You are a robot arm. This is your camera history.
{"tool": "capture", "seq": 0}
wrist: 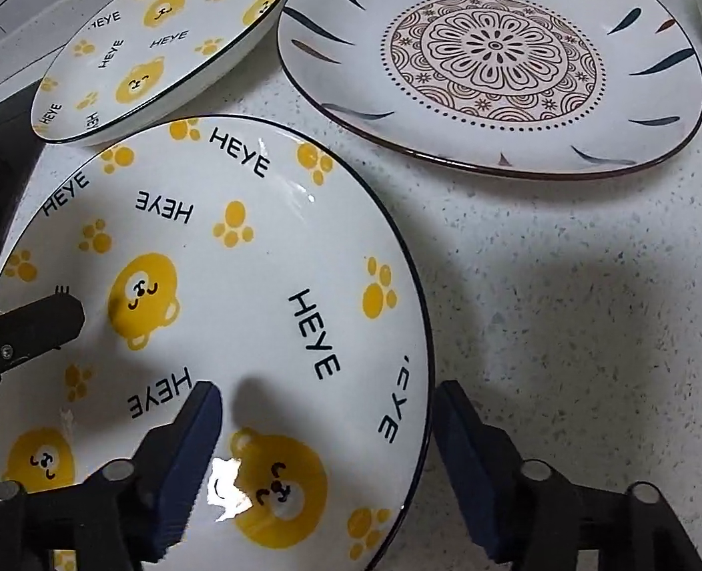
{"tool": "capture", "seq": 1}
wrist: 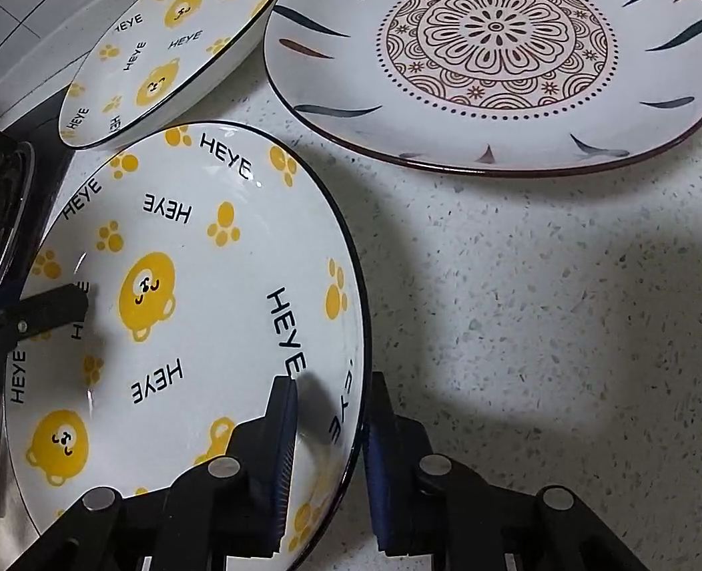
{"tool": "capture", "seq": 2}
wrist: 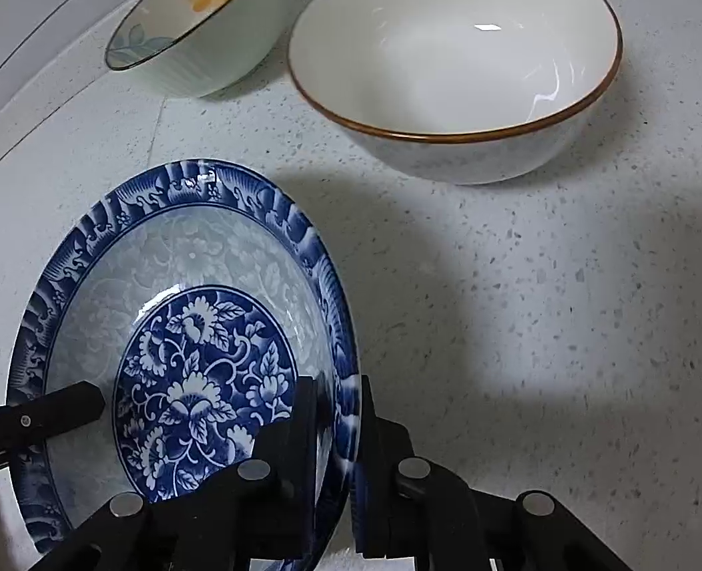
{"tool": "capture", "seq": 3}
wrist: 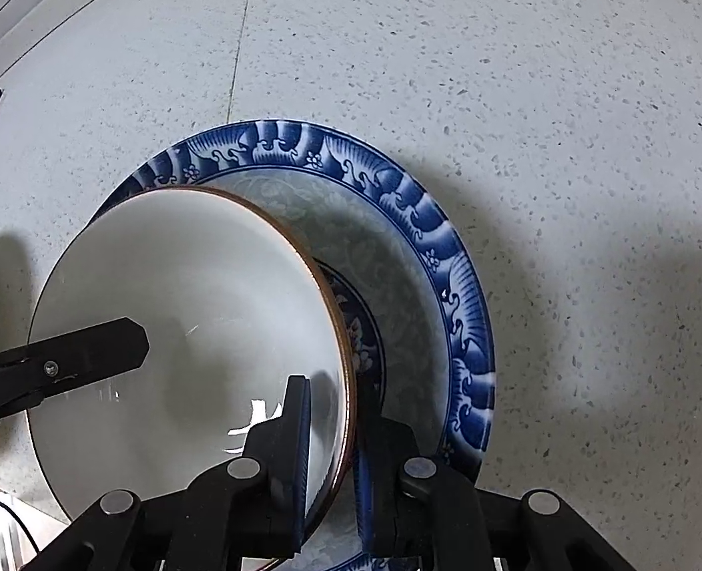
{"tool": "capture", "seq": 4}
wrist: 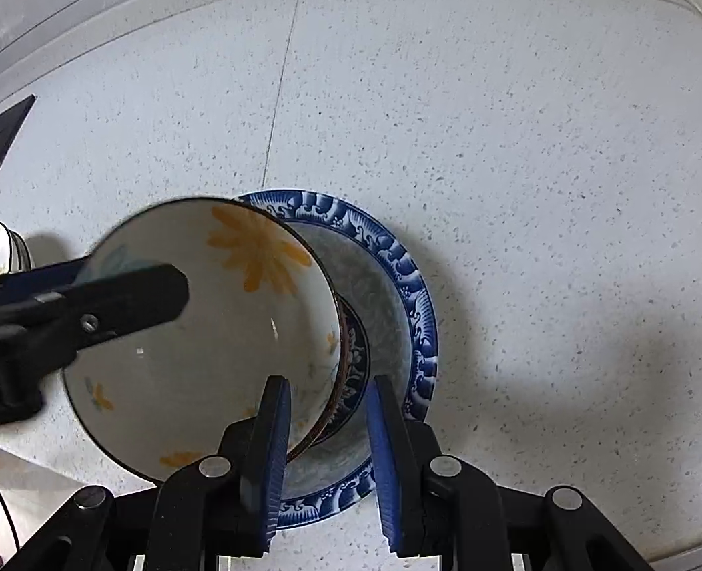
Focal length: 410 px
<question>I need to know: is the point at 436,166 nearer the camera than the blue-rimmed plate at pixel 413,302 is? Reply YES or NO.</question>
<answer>NO</answer>
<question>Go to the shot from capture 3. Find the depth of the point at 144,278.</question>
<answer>The point at 144,278 appears at a camera distance of 137 millimetres.</answer>
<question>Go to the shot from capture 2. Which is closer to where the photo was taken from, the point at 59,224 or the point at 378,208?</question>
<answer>The nearer to the camera, of the point at 59,224 and the point at 378,208, is the point at 378,208.</answer>
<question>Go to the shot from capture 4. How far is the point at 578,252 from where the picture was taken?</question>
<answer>Looking through the camera, the point at 578,252 is about 201 millimetres away.</answer>
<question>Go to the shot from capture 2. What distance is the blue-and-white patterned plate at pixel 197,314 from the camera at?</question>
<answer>From where the picture was taken, the blue-and-white patterned plate at pixel 197,314 is about 163 millimetres away.</answer>
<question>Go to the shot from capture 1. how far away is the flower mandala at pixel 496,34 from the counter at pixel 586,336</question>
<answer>As the crow flies, the counter at pixel 586,336 to the flower mandala at pixel 496,34 is 126 millimetres.</answer>
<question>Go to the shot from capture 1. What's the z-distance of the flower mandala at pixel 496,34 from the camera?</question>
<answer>The camera is separated from the flower mandala at pixel 496,34 by 144 millimetres.</answer>
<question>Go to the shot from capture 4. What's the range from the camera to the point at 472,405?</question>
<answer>In camera coordinates, the point at 472,405 has a depth of 179 millimetres.</answer>
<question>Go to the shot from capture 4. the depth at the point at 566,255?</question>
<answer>The depth of the point at 566,255 is 202 millimetres.</answer>
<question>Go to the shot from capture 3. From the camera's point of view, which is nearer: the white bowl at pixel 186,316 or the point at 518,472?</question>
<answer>The white bowl at pixel 186,316 and the point at 518,472 differ in depth, and the closer of them is the point at 518,472.</answer>
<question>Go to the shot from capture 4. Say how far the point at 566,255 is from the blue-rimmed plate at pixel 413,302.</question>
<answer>Measured point to point, the point at 566,255 and the blue-rimmed plate at pixel 413,302 are 102 millimetres apart.</answer>
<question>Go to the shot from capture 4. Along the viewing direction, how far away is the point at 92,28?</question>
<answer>The z-distance from the camera to the point at 92,28 is 432 millimetres.</answer>
